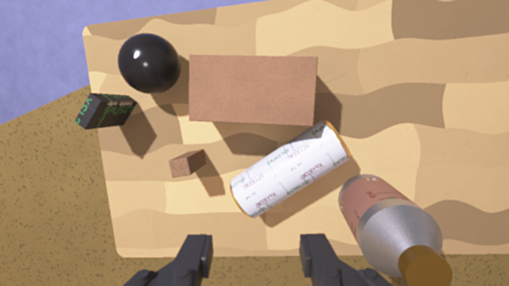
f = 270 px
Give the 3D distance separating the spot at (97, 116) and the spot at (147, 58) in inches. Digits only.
3
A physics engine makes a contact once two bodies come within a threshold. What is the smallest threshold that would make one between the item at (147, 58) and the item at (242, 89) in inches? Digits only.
1
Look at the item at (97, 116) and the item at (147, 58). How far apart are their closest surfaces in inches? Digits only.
1
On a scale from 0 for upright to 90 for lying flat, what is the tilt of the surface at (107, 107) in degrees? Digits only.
0
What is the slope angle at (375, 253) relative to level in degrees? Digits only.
56
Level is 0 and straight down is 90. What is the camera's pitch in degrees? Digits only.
80
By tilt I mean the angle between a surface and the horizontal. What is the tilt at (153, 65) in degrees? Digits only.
35
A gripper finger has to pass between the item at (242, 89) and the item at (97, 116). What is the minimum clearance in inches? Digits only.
4
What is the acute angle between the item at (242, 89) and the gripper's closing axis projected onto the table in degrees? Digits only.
3
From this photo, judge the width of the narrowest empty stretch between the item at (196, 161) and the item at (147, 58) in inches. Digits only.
3
